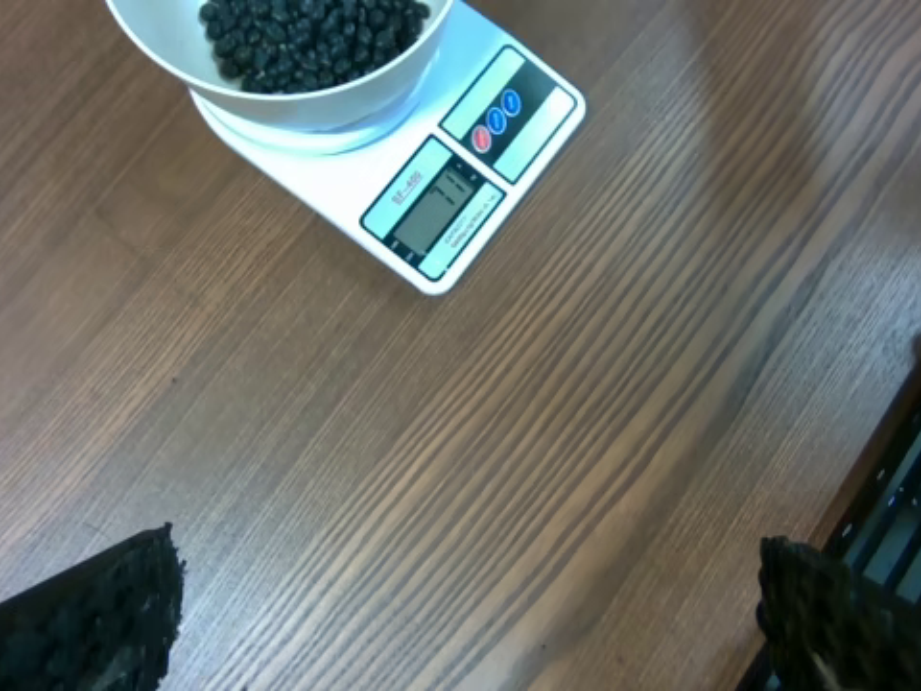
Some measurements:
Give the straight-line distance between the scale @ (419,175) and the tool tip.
28.2 centimeters
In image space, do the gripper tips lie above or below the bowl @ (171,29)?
below
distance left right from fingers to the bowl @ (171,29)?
left by 15.6 centimeters
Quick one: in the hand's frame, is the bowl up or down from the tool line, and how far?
up by 7.9 centimeters
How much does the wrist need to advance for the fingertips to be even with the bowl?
27.4 centimeters
